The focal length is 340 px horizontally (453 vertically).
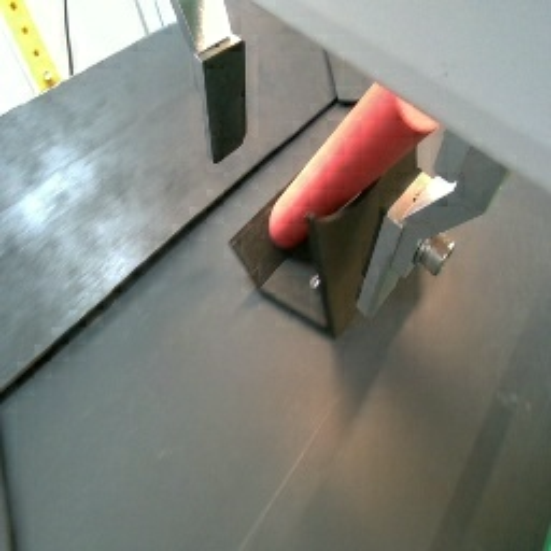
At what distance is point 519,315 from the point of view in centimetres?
20.3

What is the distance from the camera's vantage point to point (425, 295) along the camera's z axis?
0.234 m

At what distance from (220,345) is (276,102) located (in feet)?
1.052

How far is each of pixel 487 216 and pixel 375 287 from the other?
198 millimetres

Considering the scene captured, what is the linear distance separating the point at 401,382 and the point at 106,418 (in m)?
0.211

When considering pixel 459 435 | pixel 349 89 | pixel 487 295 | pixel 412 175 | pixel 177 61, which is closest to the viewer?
pixel 459 435

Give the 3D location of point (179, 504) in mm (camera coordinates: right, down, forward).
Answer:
(-52, 99, 193)

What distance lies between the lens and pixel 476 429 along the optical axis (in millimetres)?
171

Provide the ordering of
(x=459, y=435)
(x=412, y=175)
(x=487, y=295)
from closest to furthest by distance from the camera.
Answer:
1. (x=459, y=435)
2. (x=487, y=295)
3. (x=412, y=175)

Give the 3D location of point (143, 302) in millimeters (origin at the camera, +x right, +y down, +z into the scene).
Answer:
(-126, 18, 337)

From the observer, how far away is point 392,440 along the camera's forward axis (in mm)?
180

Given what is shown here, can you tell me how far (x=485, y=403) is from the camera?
0.581ft

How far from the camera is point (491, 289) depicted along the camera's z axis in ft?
0.725

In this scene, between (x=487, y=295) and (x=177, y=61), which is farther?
(x=177, y=61)

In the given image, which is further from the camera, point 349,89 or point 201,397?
point 349,89

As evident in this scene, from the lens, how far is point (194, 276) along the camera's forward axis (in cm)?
33.7

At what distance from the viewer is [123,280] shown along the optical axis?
1.178 feet

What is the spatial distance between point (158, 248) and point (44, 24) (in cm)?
31.4

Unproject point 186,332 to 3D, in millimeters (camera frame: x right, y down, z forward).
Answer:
(-71, 35, 288)

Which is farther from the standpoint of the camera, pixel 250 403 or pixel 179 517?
pixel 250 403

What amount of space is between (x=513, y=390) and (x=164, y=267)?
313 mm

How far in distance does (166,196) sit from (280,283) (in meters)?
0.190

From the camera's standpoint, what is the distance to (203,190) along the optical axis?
0.412 m
